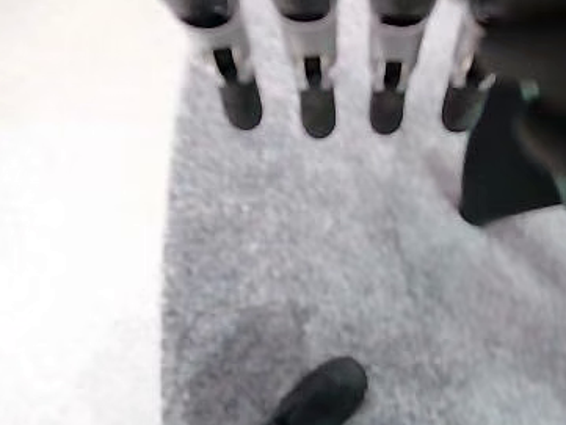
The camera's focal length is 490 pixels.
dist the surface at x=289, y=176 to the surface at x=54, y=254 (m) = 0.317
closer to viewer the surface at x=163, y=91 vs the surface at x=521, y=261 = surface at x=521, y=261
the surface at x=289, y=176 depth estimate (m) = 0.686
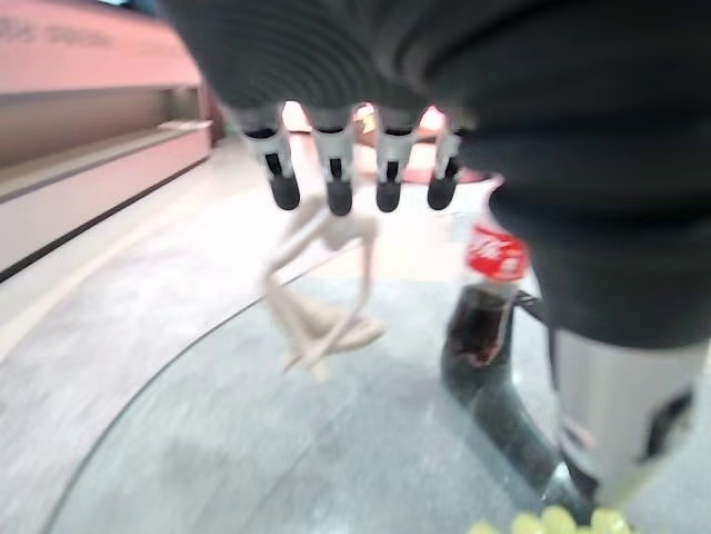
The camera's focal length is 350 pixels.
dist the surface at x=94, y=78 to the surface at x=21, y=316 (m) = 1.131
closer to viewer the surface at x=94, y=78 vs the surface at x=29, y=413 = surface at x=29, y=413
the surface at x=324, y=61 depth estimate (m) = 0.058
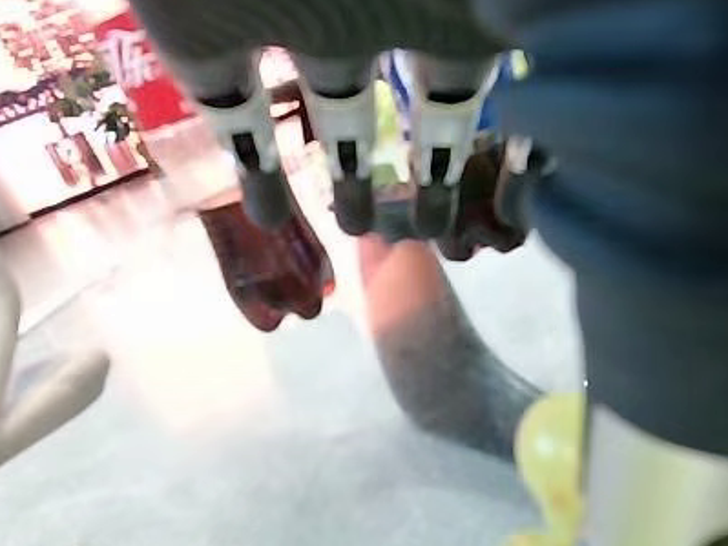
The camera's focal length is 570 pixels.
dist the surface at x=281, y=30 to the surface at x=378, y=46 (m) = 0.014
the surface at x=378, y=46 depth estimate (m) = 0.088
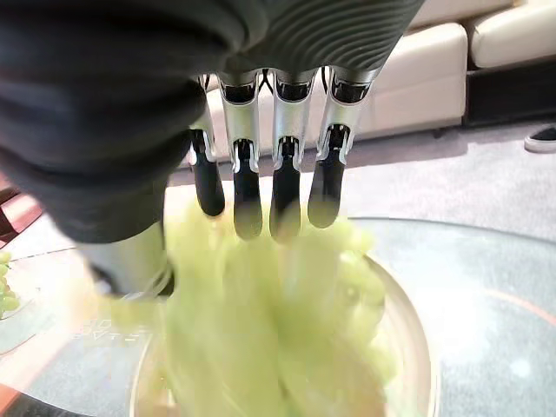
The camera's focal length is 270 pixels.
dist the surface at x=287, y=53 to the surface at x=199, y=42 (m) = 0.030
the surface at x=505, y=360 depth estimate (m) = 0.164
